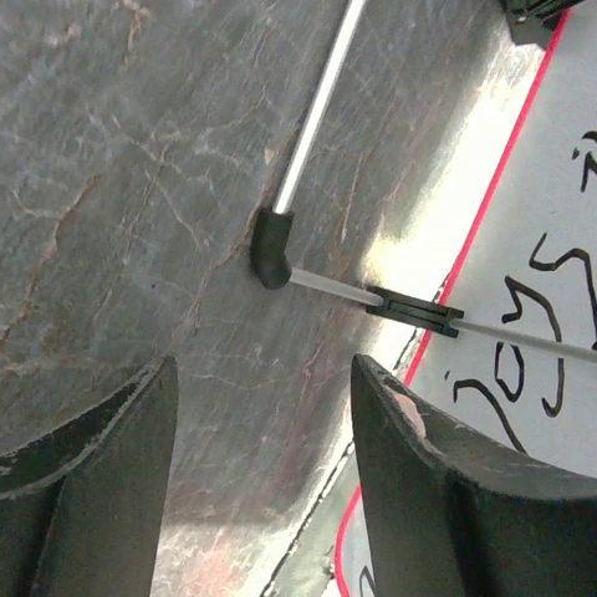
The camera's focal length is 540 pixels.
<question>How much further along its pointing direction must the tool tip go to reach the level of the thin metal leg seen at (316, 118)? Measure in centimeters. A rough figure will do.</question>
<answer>In the gripper's forward direction, the gap from the tips to the thin metal leg seen at (316, 118) measures 7 cm.</answer>
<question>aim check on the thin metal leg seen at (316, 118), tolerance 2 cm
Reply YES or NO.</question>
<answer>NO.</answer>
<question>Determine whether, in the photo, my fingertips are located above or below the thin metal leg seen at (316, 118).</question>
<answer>The fingertips appear below the thin metal leg seen at (316, 118) in the photo.</answer>
